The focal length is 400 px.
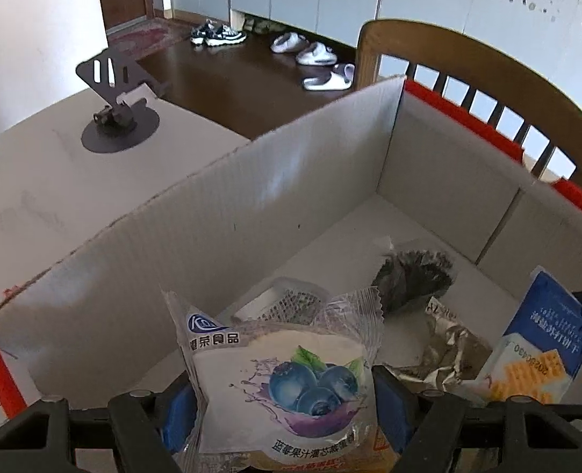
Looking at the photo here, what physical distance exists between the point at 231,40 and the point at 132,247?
2.415m

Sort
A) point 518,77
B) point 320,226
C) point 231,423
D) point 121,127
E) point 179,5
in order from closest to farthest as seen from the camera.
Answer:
point 231,423 < point 320,226 < point 121,127 < point 518,77 < point 179,5

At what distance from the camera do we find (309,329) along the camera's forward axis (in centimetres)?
13.4

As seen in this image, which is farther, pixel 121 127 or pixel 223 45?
pixel 223 45

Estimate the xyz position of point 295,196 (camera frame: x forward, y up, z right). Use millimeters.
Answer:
(237, 23, 3)

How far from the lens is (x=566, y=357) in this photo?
145 millimetres

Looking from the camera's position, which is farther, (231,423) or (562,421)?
(231,423)

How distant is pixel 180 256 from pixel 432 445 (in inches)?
5.80

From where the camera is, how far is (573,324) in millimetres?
154

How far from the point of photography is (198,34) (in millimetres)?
2226

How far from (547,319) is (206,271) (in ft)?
0.571

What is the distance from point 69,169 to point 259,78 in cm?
182.7

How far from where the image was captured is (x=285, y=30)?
7.295 ft

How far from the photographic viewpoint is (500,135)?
0.712 feet

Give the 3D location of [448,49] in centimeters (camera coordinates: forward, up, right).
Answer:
(56.3, 30.6, 25.1)

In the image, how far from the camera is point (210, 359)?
0.399 feet

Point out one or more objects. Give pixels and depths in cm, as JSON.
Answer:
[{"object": "white box", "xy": [317, 177], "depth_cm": 24.3}, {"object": "blueberry cake packet", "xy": [285, 381], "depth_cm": 11.9}]

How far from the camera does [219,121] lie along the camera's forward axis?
5.653 ft
